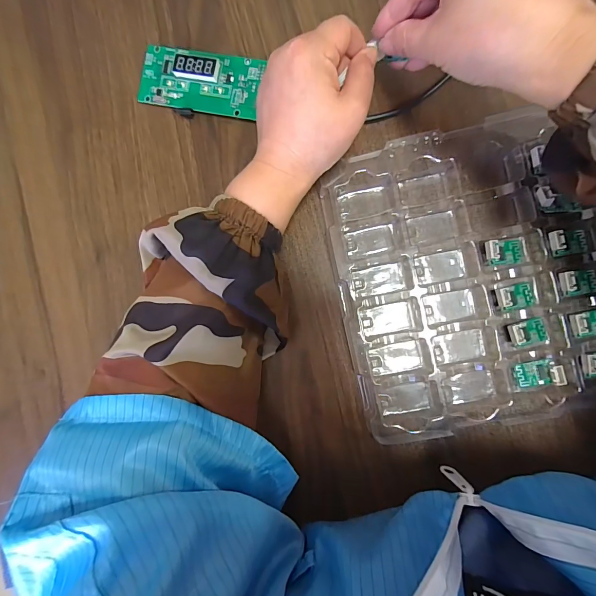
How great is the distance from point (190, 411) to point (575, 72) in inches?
10.14

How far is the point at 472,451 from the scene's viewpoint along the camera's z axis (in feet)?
0.81

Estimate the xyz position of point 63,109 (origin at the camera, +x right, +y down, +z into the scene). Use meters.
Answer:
(-0.195, -0.157, 0.280)

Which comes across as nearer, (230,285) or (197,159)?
(230,285)

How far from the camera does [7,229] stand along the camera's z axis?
28.3 cm

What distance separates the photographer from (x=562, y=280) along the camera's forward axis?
0.773 feet

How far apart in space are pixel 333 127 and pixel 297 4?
14.3 centimetres

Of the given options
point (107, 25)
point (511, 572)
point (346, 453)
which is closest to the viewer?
point (511, 572)

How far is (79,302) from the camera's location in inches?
10.84

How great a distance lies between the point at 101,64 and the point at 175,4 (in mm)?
79

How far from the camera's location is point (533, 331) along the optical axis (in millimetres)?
240

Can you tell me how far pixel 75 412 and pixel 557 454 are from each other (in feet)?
1.06

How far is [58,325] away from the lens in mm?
277

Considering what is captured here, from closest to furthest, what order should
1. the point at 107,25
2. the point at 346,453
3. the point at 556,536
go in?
the point at 556,536, the point at 346,453, the point at 107,25

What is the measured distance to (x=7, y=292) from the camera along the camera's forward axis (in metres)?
0.28

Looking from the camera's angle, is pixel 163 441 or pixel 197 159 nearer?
pixel 163 441

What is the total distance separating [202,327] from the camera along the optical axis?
0.20 meters

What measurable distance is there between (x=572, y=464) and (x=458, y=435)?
0.08 metres

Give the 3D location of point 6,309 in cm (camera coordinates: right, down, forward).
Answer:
(-24.5, 1.0, 28.2)

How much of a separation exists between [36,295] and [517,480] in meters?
0.38

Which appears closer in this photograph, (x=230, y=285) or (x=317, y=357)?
(x=230, y=285)

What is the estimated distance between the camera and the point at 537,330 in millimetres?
240

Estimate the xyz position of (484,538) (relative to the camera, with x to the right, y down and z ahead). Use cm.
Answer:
(10.4, 13.4, 18.8)
